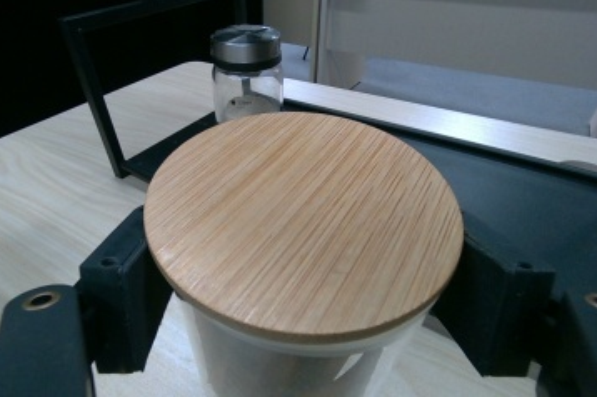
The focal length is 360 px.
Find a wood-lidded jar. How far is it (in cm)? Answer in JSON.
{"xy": [304, 221], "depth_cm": 6.4}
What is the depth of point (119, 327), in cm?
6.5
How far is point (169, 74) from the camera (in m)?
0.56
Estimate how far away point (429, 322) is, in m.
0.21
